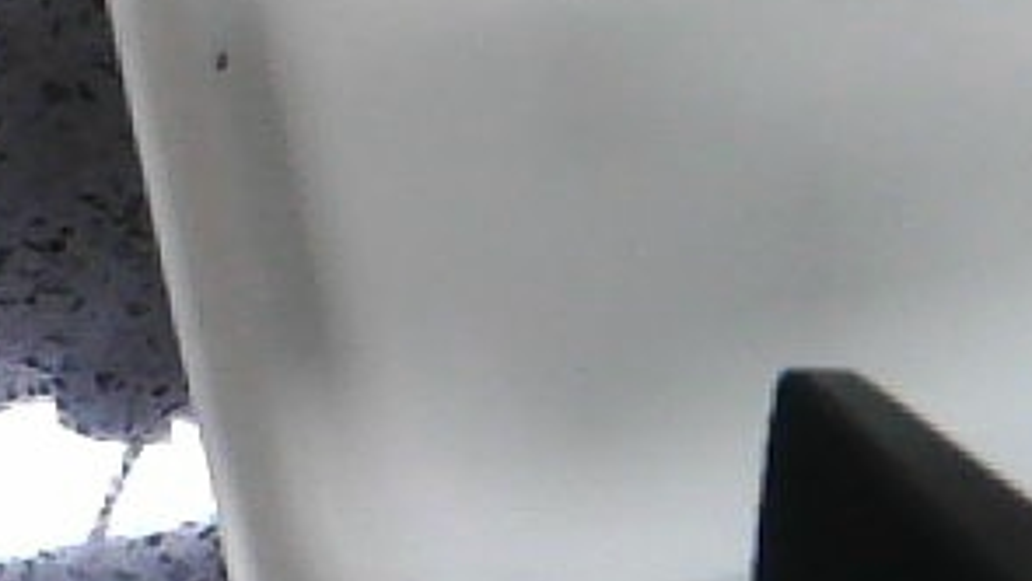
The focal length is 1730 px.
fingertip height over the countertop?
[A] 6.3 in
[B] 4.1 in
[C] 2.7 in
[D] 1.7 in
[C]
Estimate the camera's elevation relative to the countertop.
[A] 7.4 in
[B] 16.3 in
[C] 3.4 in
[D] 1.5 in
[A]
